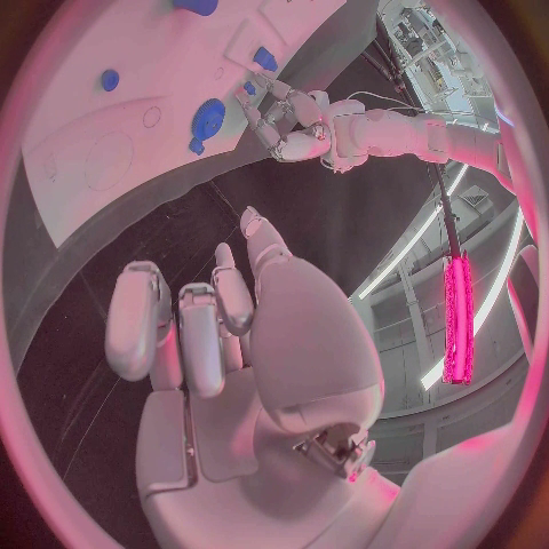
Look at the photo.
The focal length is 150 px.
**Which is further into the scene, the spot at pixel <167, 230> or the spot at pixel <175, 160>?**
That would be the spot at pixel <167, 230>.

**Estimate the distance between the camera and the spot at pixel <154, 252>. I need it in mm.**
Around 620 mm.

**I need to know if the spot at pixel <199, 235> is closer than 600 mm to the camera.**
no

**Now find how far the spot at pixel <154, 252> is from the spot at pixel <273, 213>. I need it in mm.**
Looks like 714 mm.

